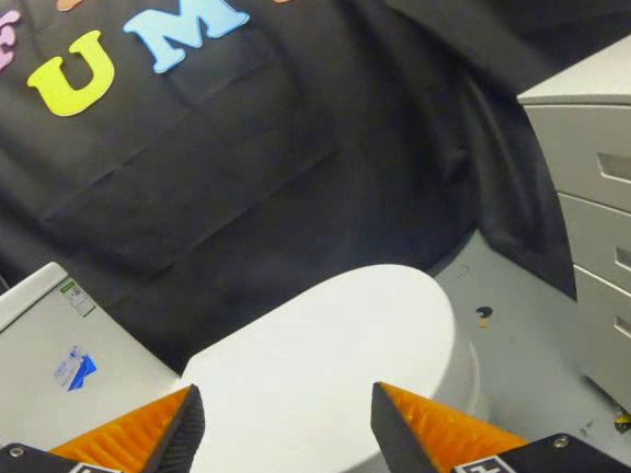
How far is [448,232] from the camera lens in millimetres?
1244

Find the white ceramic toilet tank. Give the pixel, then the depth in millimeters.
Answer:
[34,358], 354 millimeters

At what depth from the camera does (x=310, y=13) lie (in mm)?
1038

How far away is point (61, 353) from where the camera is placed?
1.324 feet

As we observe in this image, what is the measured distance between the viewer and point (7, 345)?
0.324 meters

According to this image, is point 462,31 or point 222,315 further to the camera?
point 222,315

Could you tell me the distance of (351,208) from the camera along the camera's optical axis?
1.165m

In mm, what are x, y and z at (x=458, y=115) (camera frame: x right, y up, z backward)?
(478, 458, -1065)

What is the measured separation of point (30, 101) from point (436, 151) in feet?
4.928

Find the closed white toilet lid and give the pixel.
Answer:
(313, 369)

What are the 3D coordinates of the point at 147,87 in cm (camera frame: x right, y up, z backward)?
(-55.6, 58.3, -101.7)

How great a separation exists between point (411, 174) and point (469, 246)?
0.354 meters

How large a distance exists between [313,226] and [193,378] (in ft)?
2.449

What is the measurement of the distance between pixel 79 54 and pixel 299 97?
86.7 centimetres

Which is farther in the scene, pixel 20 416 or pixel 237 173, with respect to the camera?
pixel 237 173

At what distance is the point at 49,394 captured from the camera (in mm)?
338

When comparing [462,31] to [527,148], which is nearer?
[462,31]

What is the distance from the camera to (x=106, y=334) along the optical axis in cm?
50.7

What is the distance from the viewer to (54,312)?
0.437 meters
